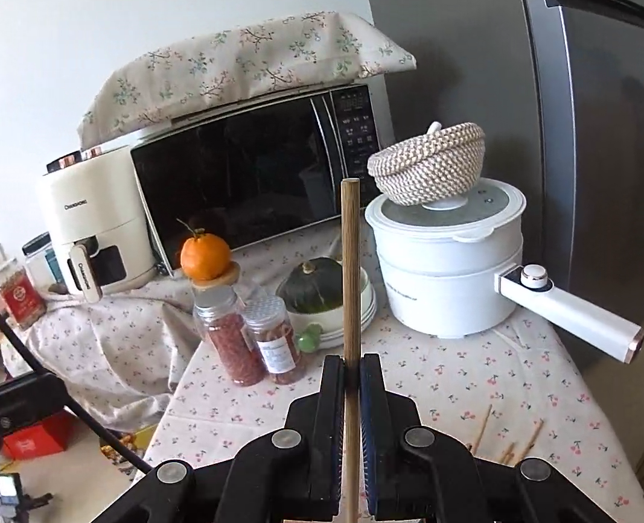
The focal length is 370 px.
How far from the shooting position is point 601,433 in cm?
29.0

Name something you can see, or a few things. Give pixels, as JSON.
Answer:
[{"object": "wooden chopstick", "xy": [349, 282]}]

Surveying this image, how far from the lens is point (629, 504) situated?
202mm

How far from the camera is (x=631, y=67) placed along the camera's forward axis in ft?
1.352

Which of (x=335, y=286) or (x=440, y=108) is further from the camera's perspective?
(x=440, y=108)

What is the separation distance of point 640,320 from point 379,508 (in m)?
1.054

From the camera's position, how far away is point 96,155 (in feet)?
2.025

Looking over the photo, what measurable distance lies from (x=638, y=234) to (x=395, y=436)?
2.644 feet

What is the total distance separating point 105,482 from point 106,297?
0.505m

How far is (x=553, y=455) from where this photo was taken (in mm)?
295

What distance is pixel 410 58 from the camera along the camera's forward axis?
553mm

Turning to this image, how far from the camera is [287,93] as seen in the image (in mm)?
598

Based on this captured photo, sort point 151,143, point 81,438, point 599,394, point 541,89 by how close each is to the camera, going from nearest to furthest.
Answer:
point 541,89 < point 151,143 < point 599,394 < point 81,438

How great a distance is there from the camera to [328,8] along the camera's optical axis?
2.678ft

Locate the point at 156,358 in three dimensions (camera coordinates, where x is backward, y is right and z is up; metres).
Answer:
(-0.699, -0.346, -0.197)

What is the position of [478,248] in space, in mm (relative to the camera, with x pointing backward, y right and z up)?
(-422, 188, 16)

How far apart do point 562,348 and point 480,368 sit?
4.97 inches

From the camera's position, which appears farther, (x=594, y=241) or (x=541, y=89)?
(x=594, y=241)
